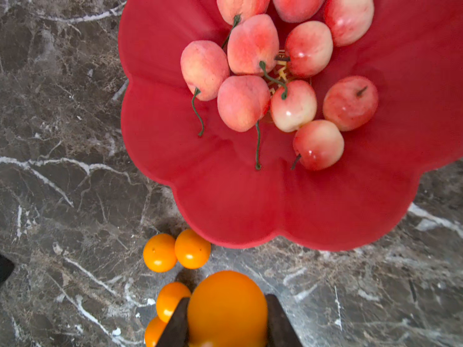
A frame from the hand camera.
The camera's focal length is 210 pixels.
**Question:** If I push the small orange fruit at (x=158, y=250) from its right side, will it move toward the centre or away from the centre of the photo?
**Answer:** away from the centre

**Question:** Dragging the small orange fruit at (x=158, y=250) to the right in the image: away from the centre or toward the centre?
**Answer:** toward the centre

